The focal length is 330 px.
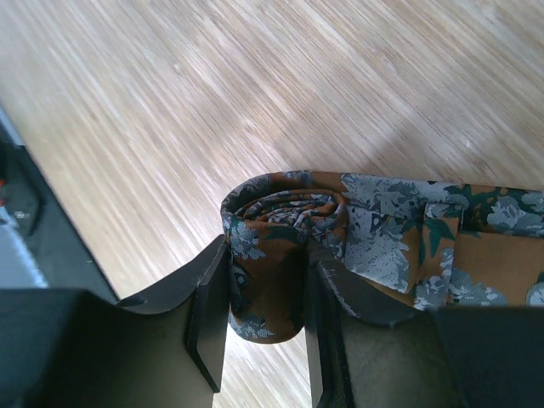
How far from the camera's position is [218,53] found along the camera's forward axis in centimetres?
18.9

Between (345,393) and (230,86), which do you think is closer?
(345,393)

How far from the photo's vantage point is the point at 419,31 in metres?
0.134

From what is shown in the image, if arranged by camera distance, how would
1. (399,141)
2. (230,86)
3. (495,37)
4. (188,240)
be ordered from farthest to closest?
(188,240) > (230,86) > (399,141) > (495,37)

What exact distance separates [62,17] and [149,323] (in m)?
0.311

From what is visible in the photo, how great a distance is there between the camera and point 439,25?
0.426ft

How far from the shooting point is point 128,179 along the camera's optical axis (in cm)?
25.9

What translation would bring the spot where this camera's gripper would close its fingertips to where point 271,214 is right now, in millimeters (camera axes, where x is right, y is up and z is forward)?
(2, 13, -9)

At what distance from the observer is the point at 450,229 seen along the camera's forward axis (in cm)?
12.7

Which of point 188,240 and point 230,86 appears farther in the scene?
point 188,240

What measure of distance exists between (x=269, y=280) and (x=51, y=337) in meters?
0.092

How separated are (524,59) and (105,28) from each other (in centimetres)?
25.4

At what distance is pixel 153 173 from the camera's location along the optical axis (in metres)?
0.241

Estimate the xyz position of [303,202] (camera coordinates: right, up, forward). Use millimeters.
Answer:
(13, 0, 148)

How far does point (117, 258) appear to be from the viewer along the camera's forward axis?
29.0 centimetres

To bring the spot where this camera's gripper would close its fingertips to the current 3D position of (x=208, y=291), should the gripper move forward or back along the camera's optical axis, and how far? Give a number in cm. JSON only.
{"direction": "back", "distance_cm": 6.0}

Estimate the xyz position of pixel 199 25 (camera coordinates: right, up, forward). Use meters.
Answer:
(-0.043, 0.104, 0.193)

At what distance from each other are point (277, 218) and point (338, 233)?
0.028 metres

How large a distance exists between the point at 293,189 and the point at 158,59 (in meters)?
0.136

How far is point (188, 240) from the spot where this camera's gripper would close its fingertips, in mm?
103

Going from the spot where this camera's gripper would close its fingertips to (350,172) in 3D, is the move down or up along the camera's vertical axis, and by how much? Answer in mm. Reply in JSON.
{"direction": "up", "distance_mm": 33}

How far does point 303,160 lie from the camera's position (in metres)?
0.174

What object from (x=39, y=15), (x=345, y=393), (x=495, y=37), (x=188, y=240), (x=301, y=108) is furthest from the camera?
(x=39, y=15)

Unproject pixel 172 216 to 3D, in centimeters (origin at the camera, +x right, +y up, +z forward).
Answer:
(-7.3, -0.9, 23.9)

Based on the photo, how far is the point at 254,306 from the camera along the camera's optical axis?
0.124 metres

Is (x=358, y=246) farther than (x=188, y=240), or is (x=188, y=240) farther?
(x=188, y=240)

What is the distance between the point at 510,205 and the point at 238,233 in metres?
0.101
